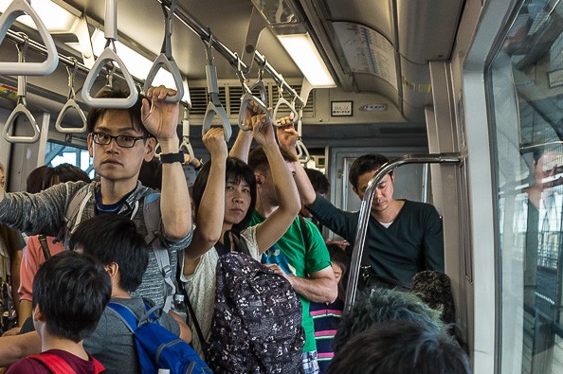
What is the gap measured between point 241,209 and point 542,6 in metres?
1.42

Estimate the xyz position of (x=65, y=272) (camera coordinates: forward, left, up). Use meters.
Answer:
(1.98, 0.57, -0.23)

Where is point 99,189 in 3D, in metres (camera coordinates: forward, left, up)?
(2.63, 0.64, -0.01)

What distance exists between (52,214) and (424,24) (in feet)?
5.63

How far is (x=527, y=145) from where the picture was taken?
233cm

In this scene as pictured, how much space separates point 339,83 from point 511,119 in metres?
4.30

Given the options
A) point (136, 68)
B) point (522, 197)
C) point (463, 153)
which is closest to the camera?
point (522, 197)

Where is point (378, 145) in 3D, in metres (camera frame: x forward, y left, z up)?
(8.56, -1.12, 0.48)

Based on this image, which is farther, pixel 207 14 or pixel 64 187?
pixel 207 14

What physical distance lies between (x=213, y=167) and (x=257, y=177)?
3.16ft

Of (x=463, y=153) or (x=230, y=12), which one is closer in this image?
(x=463, y=153)

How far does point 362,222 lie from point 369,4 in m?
1.66

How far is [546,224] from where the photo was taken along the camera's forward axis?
6.76ft

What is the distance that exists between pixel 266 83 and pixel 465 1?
4.57 meters

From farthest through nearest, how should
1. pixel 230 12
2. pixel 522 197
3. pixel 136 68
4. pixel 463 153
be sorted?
pixel 136 68
pixel 230 12
pixel 463 153
pixel 522 197

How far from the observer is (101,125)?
254 centimetres

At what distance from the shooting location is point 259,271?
2.46 meters

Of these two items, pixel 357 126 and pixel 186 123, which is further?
pixel 357 126

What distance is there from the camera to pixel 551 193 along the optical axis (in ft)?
6.42

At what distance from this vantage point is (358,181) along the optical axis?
395 cm

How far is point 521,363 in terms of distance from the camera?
2591mm

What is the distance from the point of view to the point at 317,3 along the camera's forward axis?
13.9ft

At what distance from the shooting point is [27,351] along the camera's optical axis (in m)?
2.20
